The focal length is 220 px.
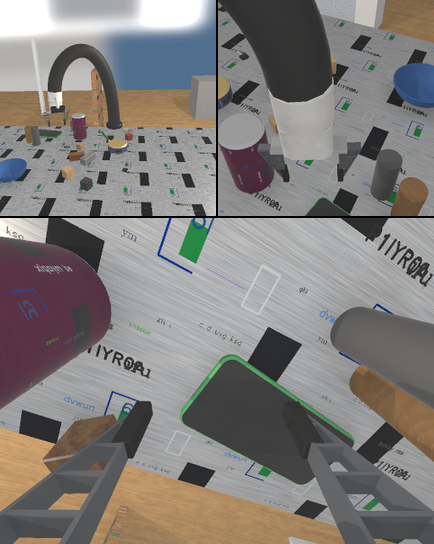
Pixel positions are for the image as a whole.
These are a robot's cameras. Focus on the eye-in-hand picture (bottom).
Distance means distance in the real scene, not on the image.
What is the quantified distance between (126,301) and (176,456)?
146mm

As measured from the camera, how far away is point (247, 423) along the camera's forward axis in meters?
0.194

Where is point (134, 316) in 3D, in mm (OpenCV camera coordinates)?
(-58, -46, 156)

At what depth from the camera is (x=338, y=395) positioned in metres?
0.194

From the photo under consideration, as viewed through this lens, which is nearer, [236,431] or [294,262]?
[294,262]

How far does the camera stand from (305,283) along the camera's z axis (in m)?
0.151

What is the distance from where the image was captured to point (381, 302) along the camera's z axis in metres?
0.160

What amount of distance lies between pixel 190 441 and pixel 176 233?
0.165 meters

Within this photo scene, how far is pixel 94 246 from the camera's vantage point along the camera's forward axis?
136mm

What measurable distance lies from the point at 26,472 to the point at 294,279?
2.016 meters

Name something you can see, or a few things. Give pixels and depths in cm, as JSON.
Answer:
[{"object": "cylinder", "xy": [389, 348], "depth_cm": 11.5}, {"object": "phone", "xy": [252, 417], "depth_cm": 19.1}]

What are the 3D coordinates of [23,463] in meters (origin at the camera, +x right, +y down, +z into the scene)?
(-1.275, 0.544, 1.455)

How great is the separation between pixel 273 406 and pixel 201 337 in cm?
8.3

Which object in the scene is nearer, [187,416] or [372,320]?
[372,320]

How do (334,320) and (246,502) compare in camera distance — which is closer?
(334,320)

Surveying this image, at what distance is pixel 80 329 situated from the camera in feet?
0.369

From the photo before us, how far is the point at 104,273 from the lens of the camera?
0.143m

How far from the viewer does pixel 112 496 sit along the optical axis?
1642mm
